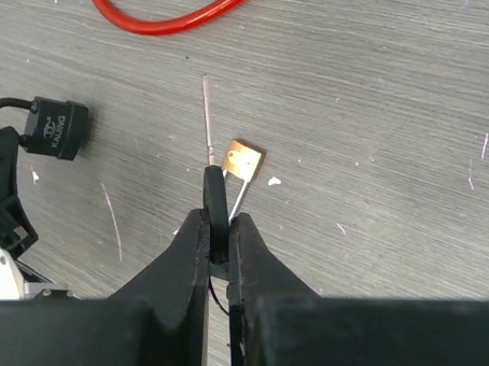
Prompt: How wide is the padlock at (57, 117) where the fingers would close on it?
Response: about 5.6 cm

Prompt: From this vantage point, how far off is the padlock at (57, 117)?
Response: about 42.9 cm

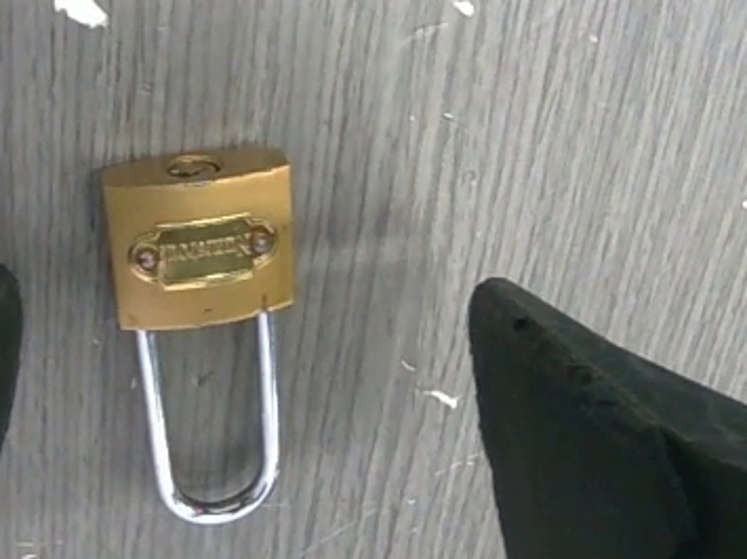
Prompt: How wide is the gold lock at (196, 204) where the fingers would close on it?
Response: about 3.0 cm

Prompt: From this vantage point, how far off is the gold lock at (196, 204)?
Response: about 14.2 cm

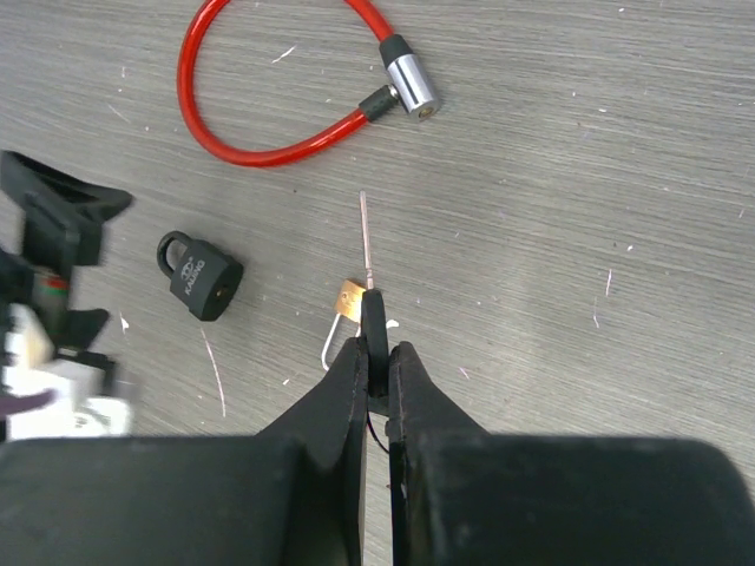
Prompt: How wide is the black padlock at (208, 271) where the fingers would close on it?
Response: about 5.3 cm

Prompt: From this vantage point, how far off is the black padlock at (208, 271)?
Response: about 41.9 cm

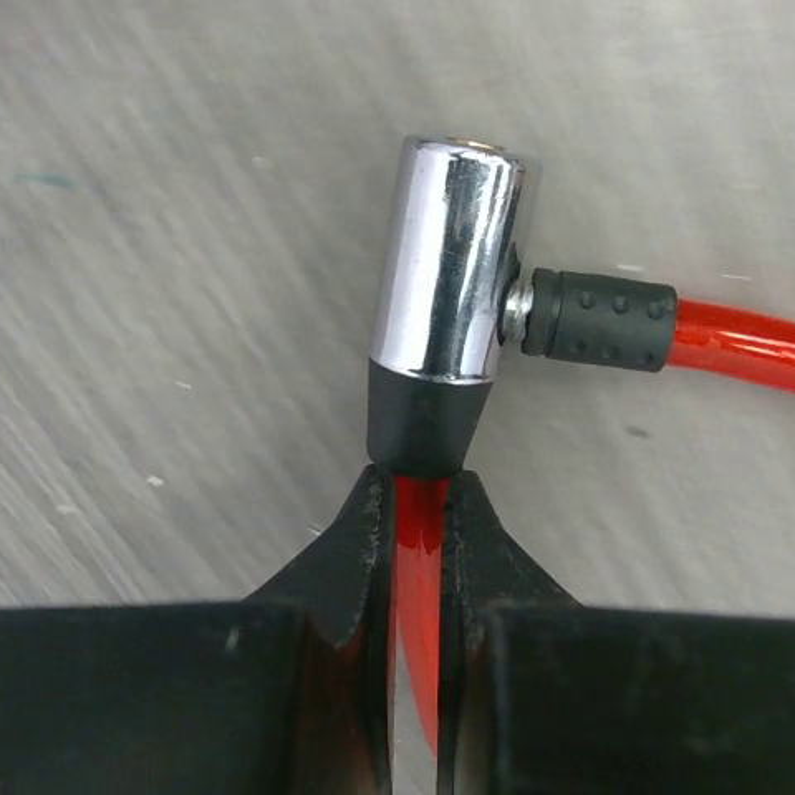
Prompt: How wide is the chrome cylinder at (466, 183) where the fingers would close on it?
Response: about 2.3 cm

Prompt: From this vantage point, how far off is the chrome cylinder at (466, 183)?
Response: about 11.7 cm

